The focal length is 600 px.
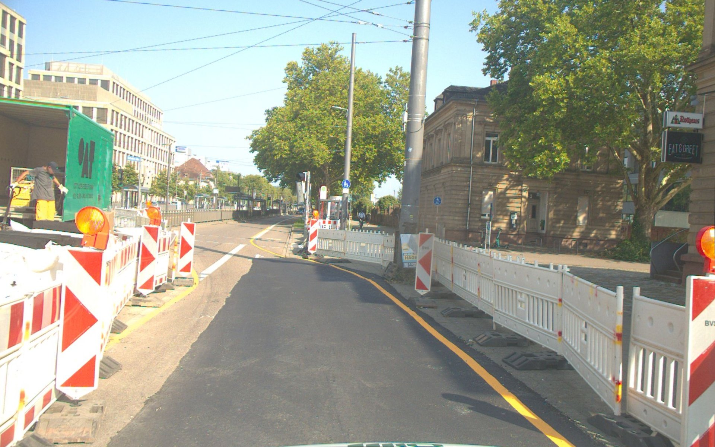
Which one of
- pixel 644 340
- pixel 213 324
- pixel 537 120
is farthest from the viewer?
pixel 537 120

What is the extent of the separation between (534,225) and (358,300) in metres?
37.5

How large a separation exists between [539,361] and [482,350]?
38.8 inches

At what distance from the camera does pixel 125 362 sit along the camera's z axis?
180 inches

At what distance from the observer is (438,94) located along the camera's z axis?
52.6m

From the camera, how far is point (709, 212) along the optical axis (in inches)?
626

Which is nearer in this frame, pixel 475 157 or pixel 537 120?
pixel 537 120

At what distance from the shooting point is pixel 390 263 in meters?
15.4

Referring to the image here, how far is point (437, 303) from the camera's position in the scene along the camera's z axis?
1111 centimetres

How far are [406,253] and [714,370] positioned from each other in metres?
11.2

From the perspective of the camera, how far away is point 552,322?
7.17 metres

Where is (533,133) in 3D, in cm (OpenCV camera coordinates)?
(1008, -491, 3574)

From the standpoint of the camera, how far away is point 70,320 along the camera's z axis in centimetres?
452

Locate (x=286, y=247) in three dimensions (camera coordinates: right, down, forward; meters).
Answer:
(-3.26, 1.10, 25.48)

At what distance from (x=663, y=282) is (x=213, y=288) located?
1224 centimetres

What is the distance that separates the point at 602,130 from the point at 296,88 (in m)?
37.2

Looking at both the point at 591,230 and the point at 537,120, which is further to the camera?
the point at 591,230

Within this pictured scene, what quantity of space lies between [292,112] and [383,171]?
2306 cm

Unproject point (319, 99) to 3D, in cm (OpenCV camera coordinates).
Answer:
(-433, -1136, 5952)

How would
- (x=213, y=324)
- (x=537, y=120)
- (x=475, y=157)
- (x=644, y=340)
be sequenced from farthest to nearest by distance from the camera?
(x=475, y=157) → (x=537, y=120) → (x=213, y=324) → (x=644, y=340)

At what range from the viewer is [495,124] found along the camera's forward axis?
144 feet

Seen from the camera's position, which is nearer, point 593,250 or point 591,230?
point 593,250

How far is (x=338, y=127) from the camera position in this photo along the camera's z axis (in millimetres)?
56378
